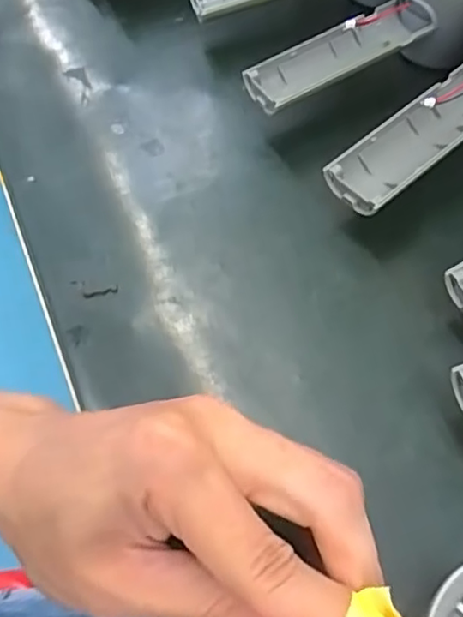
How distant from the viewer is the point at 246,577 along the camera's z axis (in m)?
0.164

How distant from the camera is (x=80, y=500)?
182 millimetres

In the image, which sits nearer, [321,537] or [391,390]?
[321,537]

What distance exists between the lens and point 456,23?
0.319 m

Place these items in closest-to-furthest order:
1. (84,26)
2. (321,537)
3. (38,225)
(321,537), (38,225), (84,26)

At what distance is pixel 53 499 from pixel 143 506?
0.030 metres

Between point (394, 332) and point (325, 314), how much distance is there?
0.032 meters

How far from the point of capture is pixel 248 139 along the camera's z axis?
1.140 ft

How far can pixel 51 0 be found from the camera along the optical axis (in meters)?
0.435

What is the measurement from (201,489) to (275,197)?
7.43 inches

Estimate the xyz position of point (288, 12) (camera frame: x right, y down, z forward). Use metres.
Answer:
(0.037, -0.194, 0.385)

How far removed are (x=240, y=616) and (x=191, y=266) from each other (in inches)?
6.43

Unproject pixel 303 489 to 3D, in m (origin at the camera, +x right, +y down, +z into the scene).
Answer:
(0.020, 0.049, 0.172)

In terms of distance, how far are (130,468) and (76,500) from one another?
0.82 inches

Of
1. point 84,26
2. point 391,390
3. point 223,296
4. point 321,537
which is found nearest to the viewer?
point 321,537

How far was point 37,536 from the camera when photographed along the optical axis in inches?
7.58

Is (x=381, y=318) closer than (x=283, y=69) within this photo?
Yes

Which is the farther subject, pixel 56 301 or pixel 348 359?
pixel 56 301

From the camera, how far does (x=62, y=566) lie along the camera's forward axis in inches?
7.34

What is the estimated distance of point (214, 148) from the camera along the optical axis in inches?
13.30

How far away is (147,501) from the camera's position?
0.175m

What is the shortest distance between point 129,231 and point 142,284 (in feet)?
0.108

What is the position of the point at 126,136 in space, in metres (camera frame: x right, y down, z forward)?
(-0.061, -0.100, 0.352)
